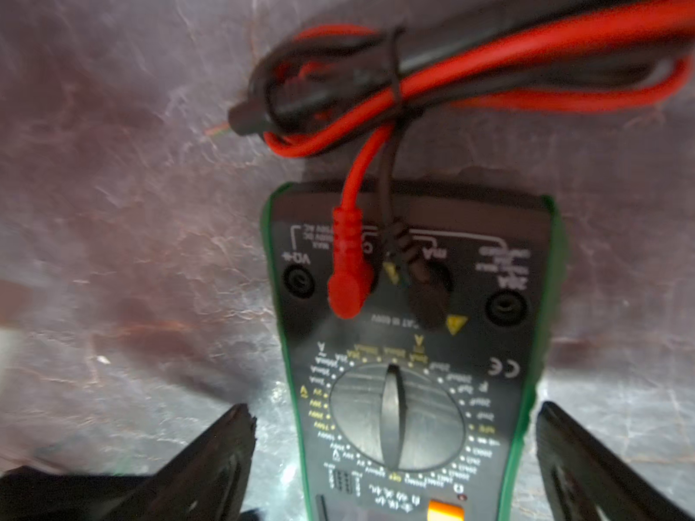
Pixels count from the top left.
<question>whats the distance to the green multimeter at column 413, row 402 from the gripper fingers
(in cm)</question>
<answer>1.1</answer>
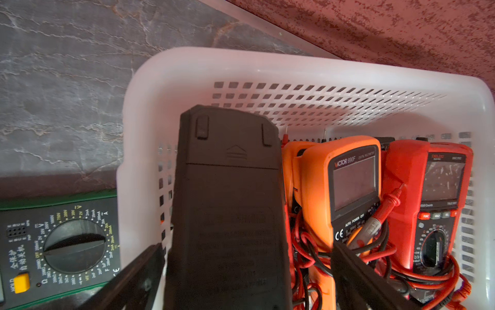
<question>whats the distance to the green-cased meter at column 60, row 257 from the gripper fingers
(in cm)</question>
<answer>16.9</answer>
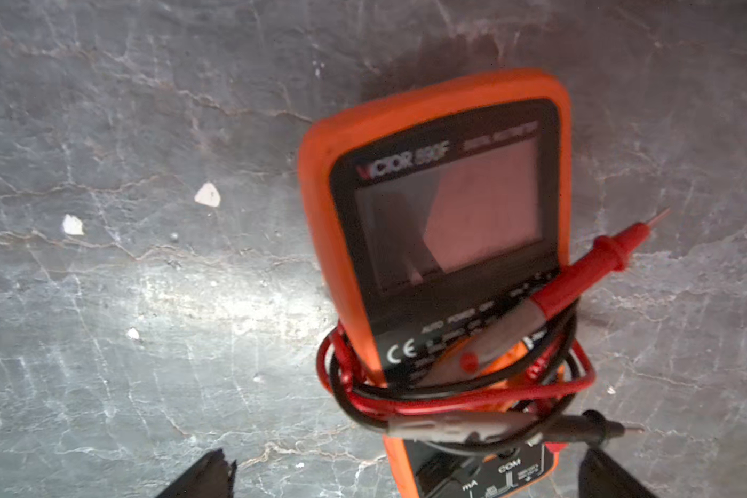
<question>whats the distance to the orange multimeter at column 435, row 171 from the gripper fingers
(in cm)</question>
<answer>7.6</answer>
